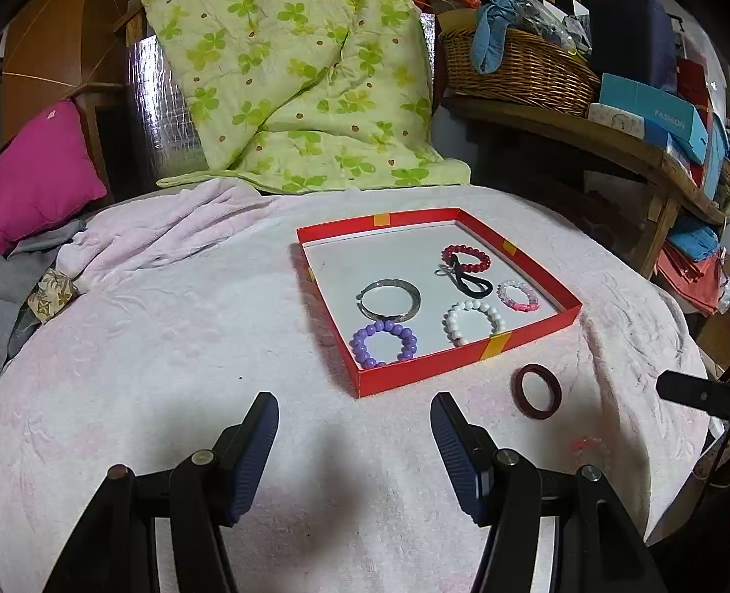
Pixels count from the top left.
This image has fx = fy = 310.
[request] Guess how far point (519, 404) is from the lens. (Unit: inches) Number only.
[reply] 8.4
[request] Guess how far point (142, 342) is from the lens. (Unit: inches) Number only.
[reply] 10.6
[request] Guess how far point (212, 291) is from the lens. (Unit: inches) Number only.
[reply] 13.4
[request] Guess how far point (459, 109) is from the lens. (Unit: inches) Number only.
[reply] 34.2
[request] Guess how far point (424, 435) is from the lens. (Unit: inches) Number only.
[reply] 7.8
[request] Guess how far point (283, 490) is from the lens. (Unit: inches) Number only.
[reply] 6.5
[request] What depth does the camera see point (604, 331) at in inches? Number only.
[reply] 11.2
